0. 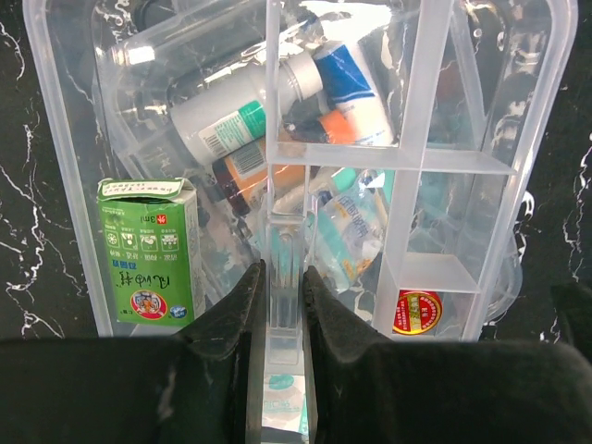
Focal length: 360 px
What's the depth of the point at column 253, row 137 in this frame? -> approx. 27.2 cm
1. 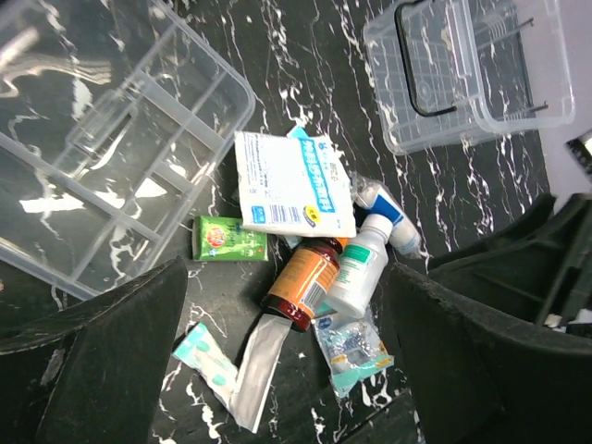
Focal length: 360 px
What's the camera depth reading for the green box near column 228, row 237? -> approx. 28.5 cm
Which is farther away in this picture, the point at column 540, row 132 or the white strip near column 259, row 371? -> the point at column 540, row 132
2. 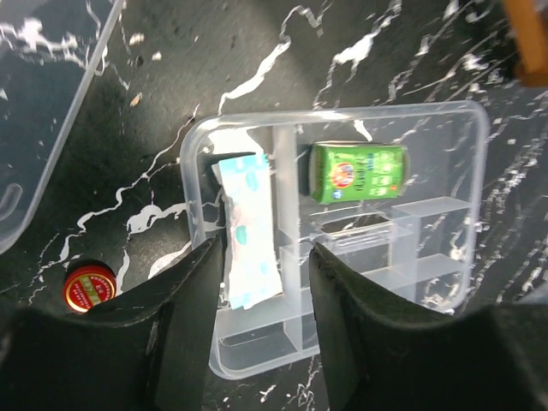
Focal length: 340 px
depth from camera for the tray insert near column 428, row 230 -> approx. 26.6 cm
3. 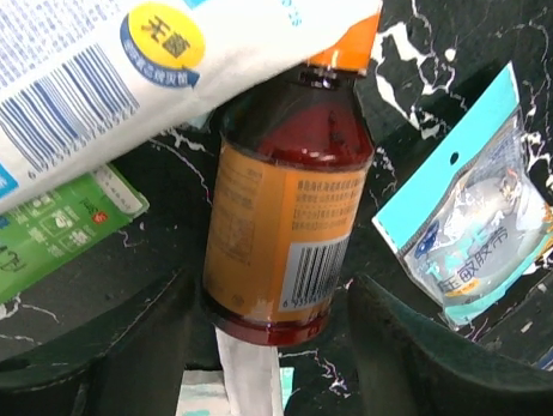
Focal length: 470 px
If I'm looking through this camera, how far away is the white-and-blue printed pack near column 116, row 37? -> approx. 9.9 cm
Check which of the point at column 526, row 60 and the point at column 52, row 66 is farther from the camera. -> the point at column 526, row 60
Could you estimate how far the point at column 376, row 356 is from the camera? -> approx. 10.7 cm
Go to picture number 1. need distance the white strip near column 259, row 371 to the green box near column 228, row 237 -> approx. 11.0 cm
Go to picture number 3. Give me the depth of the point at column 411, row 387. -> approx. 8.0 cm
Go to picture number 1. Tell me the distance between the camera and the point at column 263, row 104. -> approx. 33.5 cm
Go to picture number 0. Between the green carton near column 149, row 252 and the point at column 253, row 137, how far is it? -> approx. 13.5 cm
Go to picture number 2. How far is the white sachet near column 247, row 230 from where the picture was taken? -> approx. 19.6 cm
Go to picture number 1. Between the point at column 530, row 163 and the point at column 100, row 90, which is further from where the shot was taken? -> the point at column 530, row 163
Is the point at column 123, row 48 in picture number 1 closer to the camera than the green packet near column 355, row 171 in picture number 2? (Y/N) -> N
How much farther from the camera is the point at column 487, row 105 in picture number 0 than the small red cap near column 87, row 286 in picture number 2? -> 9.6 cm
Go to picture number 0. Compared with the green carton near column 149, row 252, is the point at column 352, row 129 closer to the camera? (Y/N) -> N
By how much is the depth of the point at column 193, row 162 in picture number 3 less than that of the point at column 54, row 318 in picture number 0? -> 16.0 cm
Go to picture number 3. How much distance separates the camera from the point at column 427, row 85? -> approx. 17.0 cm
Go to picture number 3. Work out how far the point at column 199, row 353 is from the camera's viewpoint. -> approx. 19.1 cm
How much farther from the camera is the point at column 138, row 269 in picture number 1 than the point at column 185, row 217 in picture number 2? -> 7.2 cm
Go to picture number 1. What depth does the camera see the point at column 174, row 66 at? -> approx. 29.1 cm
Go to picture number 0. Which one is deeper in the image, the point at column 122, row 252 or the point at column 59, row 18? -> the point at column 59, row 18
